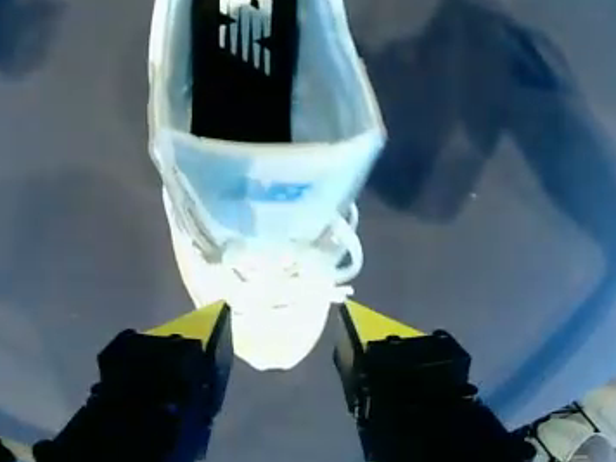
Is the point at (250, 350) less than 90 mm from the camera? No.
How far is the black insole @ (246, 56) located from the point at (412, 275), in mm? 218
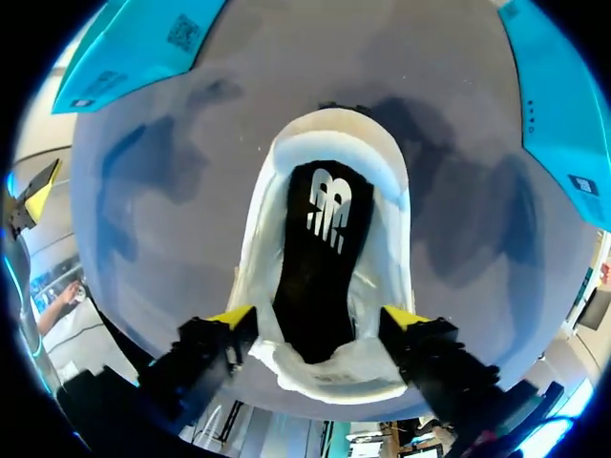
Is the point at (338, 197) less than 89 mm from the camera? No.
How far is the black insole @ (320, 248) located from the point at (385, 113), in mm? 132
